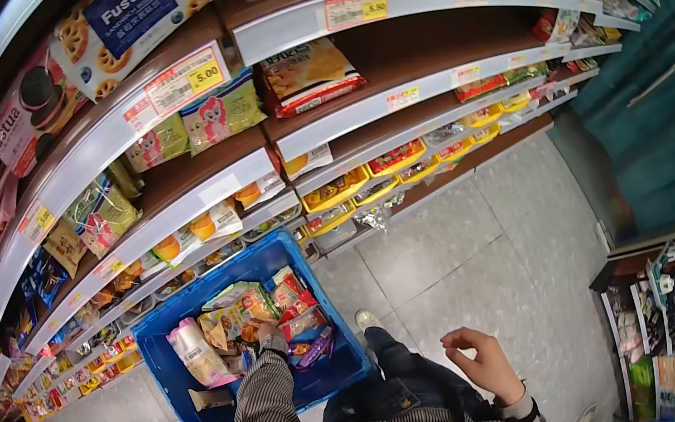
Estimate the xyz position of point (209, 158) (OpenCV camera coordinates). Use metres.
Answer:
(-0.191, -0.080, 0.379)

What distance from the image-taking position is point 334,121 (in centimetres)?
40.9

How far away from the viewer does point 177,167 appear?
1.250 ft

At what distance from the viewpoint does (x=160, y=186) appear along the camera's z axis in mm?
370

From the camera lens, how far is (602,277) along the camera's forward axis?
47.29 inches

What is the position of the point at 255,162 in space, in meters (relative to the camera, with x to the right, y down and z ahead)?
(-0.119, -0.070, 0.384)

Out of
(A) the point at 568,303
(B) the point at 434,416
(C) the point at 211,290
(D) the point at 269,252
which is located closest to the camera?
(B) the point at 434,416

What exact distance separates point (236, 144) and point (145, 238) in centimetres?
21.2

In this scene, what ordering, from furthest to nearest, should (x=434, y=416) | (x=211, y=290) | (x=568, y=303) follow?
(x=568, y=303) > (x=211, y=290) > (x=434, y=416)

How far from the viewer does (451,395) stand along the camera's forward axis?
1.251 ft

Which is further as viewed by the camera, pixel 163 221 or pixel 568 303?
pixel 568 303

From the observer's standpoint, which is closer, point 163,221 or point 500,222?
point 163,221

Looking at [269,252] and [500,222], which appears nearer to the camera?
[269,252]

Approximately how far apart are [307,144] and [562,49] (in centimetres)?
78.0

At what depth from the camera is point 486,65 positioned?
1.470 ft

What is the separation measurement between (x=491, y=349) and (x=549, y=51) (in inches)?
28.86

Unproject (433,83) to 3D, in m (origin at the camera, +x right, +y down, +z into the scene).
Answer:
(0.161, -0.225, 0.428)

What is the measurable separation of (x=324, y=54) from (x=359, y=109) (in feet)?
0.35

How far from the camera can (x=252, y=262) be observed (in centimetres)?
84.3

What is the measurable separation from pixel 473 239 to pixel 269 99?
1.36 meters

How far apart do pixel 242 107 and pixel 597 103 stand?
1923 millimetres

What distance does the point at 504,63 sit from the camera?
0.46m

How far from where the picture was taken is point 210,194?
38.3cm
